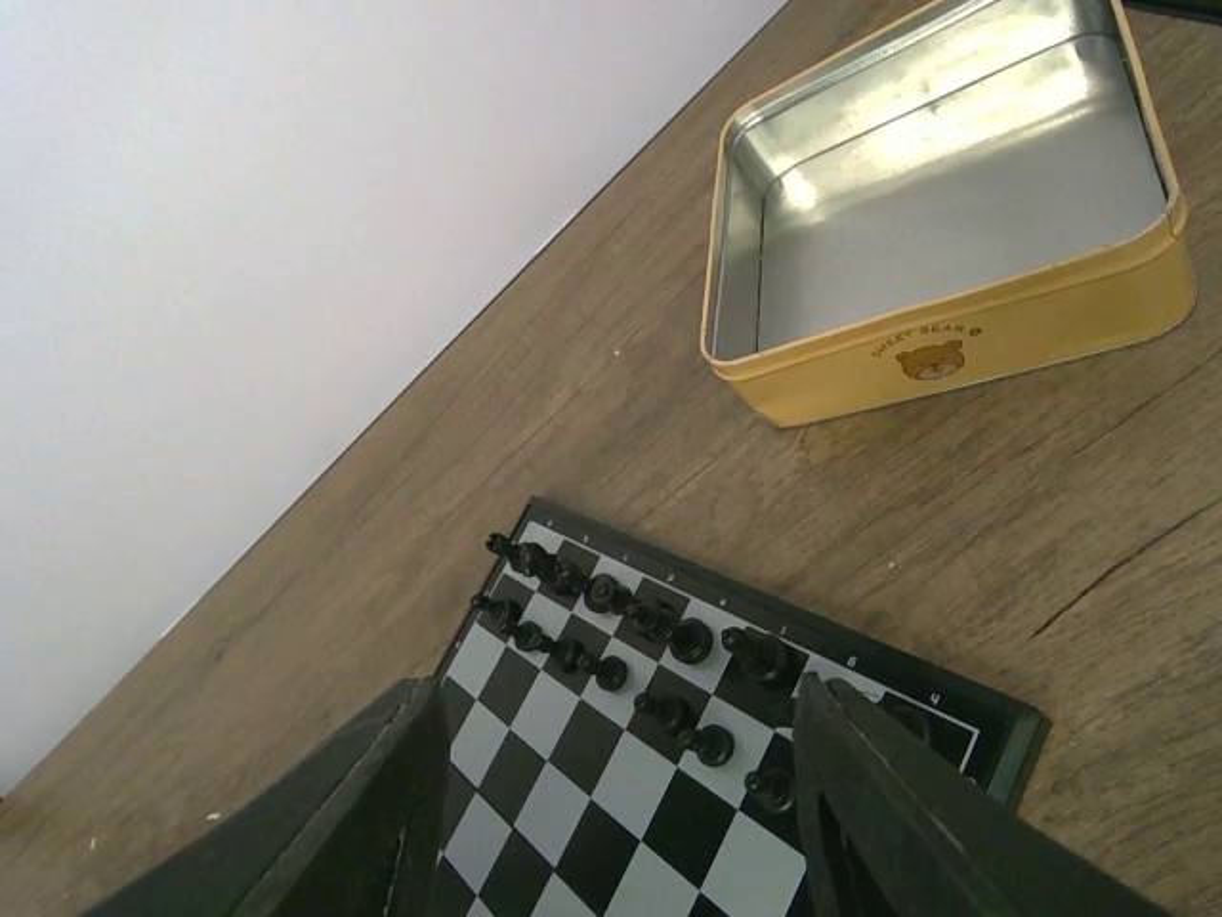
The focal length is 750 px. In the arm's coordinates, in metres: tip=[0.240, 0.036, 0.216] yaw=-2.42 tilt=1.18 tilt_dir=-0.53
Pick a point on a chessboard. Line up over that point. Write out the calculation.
Chessboard: pixel (621, 679)
Spot straight below the gripper: (1031, 886)
Gap right in the picture ~ -0.139 m
Gap up in the picture ~ 0.089 m
Picture right, in the arm's axes = (cos(yaw), sin(yaw)) = (cos(-2.42), sin(-2.42)) = (-0.751, -0.661)
Picture up, in the arm's axes = (-sin(yaw), cos(yaw)) = (0.661, -0.751)
Move = gap right * picture right + gap up * picture up = -0.139 * (-0.751, -0.661) + 0.089 * (0.661, -0.751) = (0.163, 0.025) m
Target = tip + move = (0.240, 0.036) + (0.163, 0.025) = (0.403, 0.061) m
Distance to move = sqrt(0.163**2 + 0.025**2) = 0.165 m
Lined up before moving (within 0.02 m)? 0.165 >= 0.02, so no
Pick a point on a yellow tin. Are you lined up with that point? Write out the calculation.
Yellow tin: pixel (948, 209)
Spot straight below the gripper: (1031, 886)
Gap right in the picture ~ 0.051 m, ignoring height (the point only appears left of the landing spot because of the viewpoint)
Gap up in the picture ~ 0.294 m
Picture right, in the arm's axes = (cos(yaw), sin(yaw)) = (cos(-2.42), sin(-2.42)) = (-0.751, -0.661)
Picture up, in the arm's axes = (-sin(yaw), cos(yaw)) = (0.661, -0.751)
Move = gap right * picture right + gap up * picture up = 0.051 * (-0.751, -0.661) + 0.294 * (0.661, -0.751) = (0.156, -0.255) m
Target = tip + move = (0.240, 0.036) + (0.156, -0.255) = (0.396, -0.219) m
Distance to move = sqrt(0.156**2 + (-0.255)**2) = 0.299 m
Lined up (within 0.02 m)? 0.299 >= 0.02, so no
